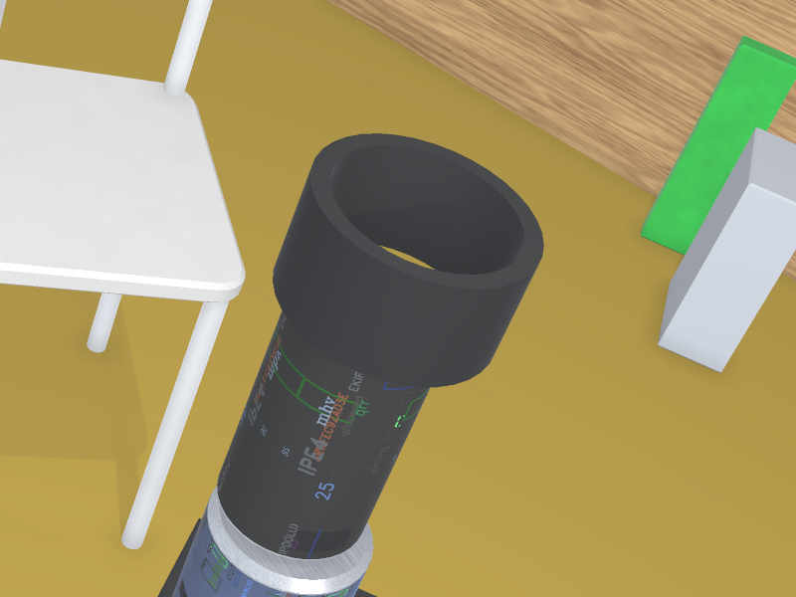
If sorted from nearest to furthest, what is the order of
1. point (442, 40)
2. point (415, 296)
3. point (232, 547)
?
point (415, 296), point (232, 547), point (442, 40)

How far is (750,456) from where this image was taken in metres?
2.797

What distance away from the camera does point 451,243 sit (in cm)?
66.1

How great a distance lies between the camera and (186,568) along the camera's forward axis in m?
0.722

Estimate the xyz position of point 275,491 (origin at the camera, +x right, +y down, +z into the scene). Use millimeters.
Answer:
(-49, 77, 668)

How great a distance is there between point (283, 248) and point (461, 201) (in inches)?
2.98

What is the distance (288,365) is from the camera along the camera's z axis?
0.642 metres

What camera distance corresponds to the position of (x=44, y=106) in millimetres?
2066

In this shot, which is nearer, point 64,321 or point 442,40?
point 64,321

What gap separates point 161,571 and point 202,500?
15.0cm

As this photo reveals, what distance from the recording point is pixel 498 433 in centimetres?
261.9

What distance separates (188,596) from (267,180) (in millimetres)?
2260

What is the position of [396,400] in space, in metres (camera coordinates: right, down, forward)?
(-0.001, 0.039, 0.639)

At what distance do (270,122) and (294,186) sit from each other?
0.194 m

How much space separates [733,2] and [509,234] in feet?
8.583

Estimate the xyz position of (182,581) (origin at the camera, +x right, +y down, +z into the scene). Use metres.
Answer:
(-0.094, 0.123, 0.725)

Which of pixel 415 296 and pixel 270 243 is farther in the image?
pixel 270 243

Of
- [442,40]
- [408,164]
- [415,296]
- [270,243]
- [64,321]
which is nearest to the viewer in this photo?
[415,296]

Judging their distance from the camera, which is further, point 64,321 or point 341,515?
point 64,321

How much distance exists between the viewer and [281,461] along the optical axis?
66.0 centimetres

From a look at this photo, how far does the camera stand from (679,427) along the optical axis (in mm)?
2791

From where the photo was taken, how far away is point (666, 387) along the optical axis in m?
2.868

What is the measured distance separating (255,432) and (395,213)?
0.104 m
